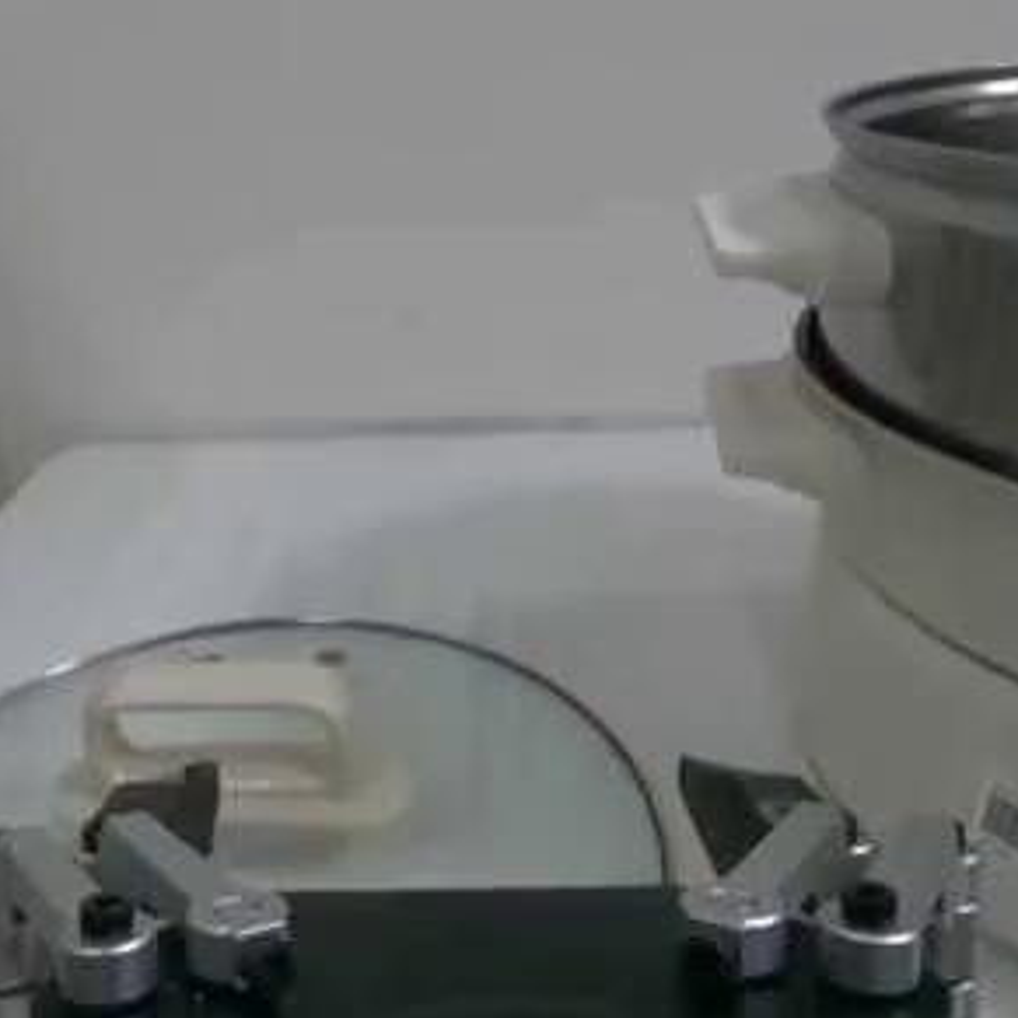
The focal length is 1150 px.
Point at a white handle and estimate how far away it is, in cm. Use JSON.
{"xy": [788, 232], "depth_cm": 31.3}
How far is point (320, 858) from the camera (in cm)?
38.3
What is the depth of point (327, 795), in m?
0.367
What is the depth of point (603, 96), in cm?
63.0
